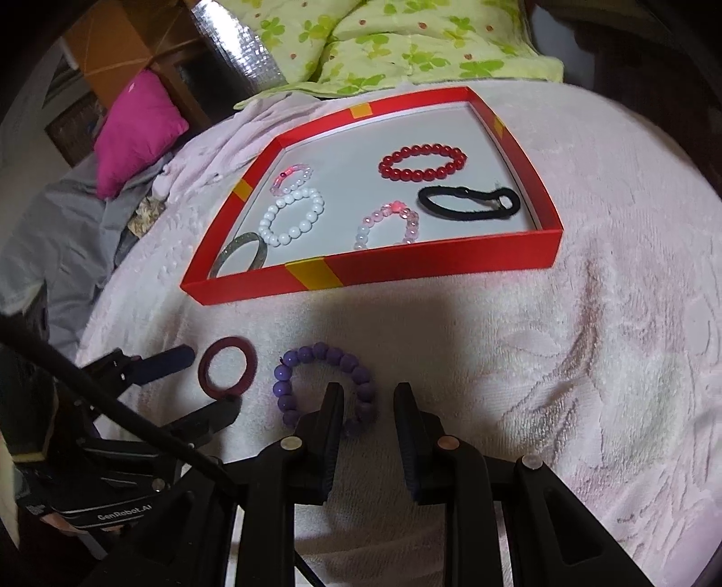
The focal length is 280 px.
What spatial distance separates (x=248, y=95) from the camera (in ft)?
2.294

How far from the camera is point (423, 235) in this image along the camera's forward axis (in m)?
0.164

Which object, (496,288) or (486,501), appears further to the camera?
(496,288)

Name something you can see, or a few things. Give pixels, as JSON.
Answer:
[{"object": "purple bead bracelet", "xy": [323, 389]}]

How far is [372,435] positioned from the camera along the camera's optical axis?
120mm

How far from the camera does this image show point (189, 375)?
0.183 meters

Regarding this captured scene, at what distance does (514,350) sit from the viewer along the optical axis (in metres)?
0.117

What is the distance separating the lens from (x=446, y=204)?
0.559ft

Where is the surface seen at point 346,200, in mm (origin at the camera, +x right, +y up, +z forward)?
(-16, 94, 207)

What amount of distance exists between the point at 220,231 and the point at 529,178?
26.4 centimetres

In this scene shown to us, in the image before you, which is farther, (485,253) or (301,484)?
(485,253)

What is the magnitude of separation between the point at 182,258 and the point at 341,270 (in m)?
0.263

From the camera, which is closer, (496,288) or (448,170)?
(496,288)

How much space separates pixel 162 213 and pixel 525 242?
0.725 meters

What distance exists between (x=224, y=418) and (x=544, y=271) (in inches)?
7.91

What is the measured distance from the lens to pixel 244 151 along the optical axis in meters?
0.435

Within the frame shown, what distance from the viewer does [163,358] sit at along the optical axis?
163 millimetres

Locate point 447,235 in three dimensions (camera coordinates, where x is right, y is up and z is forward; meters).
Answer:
(0.050, 0.050, 0.158)
